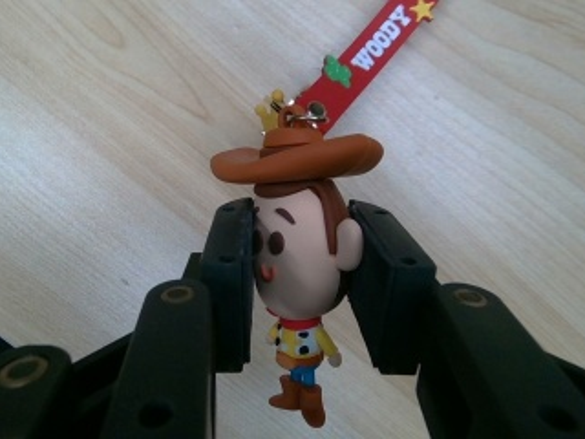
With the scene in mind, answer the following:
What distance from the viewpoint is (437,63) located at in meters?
0.184

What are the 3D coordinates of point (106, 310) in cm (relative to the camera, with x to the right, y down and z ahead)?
(-8.3, 4.0, 17.2)

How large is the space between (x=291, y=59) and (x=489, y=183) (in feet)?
0.351

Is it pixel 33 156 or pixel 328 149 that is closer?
pixel 328 149

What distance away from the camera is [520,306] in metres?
0.194

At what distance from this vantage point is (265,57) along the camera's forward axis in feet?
0.574

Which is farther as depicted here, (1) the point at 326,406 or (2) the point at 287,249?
(1) the point at 326,406

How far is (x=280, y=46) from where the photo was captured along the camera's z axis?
0.176m

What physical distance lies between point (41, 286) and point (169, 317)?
13.8 centimetres

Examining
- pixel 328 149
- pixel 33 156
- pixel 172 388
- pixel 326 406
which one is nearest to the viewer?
pixel 172 388

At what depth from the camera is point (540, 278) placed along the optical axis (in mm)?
195

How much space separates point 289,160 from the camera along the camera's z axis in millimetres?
93

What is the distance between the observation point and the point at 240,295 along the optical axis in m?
0.078

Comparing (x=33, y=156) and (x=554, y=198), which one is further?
(x=554, y=198)

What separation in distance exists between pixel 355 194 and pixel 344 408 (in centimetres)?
10.0

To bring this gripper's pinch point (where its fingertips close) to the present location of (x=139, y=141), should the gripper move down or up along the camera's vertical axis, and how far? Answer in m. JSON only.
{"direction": "up", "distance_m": 0.041}

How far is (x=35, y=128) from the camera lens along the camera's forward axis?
0.541 feet

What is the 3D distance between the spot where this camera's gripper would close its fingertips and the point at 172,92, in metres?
0.101

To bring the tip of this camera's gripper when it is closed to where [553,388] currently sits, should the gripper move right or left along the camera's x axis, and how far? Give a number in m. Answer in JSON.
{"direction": "right", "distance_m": 0.032}

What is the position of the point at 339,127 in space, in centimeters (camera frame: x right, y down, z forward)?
(2.1, -4.1, 18.0)

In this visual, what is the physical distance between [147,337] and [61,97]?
0.490ft

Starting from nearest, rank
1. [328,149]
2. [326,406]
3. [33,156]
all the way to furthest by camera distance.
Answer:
[328,149], [33,156], [326,406]

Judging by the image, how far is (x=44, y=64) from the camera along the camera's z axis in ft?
0.539

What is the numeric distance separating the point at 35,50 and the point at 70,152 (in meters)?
0.046

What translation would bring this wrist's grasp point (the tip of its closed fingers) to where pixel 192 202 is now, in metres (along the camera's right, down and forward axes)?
(-0.046, -0.014, 0.061)

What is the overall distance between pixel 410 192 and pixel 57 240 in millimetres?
159

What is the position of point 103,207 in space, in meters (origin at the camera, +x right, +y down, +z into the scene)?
(-0.083, -0.005, 0.170)
